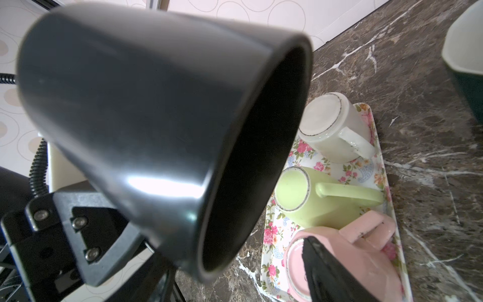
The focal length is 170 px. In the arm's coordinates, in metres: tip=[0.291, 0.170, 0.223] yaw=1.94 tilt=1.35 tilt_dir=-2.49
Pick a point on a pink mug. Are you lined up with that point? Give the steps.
Pink mug: at (358, 253)
Going straight down, the gripper lands at: (387, 284)
Error right in the picture ≈ 0.014 m, ignoring height (the point only appears left of the landing spot because of the viewpoint)
Error up in the picture ≈ 0.013 m
Picture right, in the arm's axes = (cos(yaw), sin(yaw)) = (cos(1.94), sin(1.94)) = (-0.361, 0.933)
Picture up, in the arm's axes = (-sin(yaw), cos(yaw)) = (-0.933, -0.361)
Move = error right · picture right + error up · picture up = 0.014 · (-0.361, 0.933) + 0.013 · (-0.933, -0.361) = (-0.017, 0.008) m
Target = tip + move = (0.291, 0.170) + (-0.017, 0.008) = (0.274, 0.178) m
Distance to move = √((-0.017)² + 0.008²) = 0.019 m
Lined up (within 0.02 m)? 0.019 < 0.02, so yes
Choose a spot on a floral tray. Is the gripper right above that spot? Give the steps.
Floral tray: at (363, 172)
Going straight down, the gripper lands at: (387, 284)
Error right in the picture ≈ 0.033 m, ignoring height (the point only appears left of the landing spot because of the viewpoint)
Error up in the picture ≈ 0.124 m
Picture right, in the arm's axes = (cos(yaw), sin(yaw)) = (cos(1.94), sin(1.94)) = (-0.361, 0.933)
Picture up, in the arm's axes = (-sin(yaw), cos(yaw)) = (-0.933, -0.361)
Move = error right · picture right + error up · picture up = 0.033 · (-0.361, 0.933) + 0.124 · (-0.933, -0.361) = (-0.128, -0.014) m
Target = tip + move = (0.291, 0.170) + (-0.128, -0.014) = (0.163, 0.156) m
Distance to move = √((-0.128)² + (-0.014)²) = 0.129 m
Lined up (within 0.02 m)? 0.129 ≥ 0.02, so no
